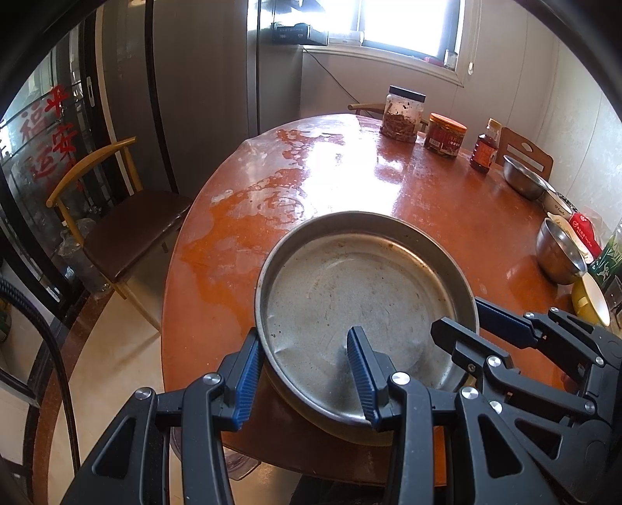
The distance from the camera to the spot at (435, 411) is 2.5 inches.
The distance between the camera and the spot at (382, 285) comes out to 6.2 inches.
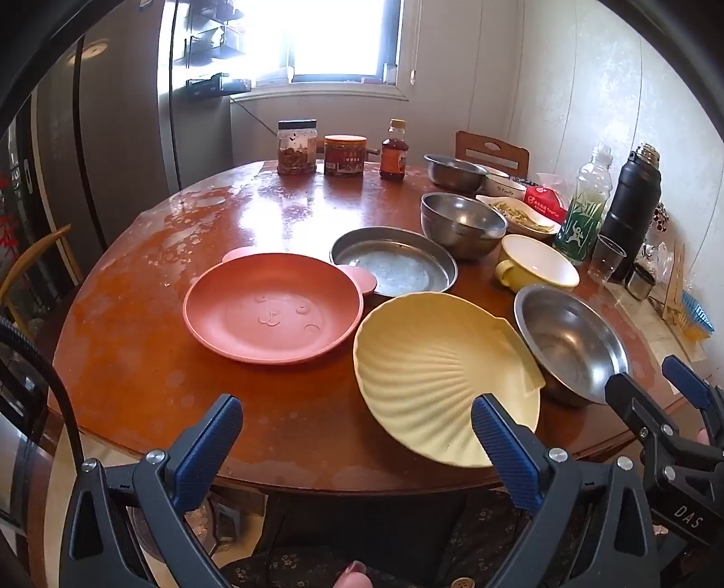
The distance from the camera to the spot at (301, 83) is 39.9 inches.
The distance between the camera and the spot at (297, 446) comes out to 6.3 inches.
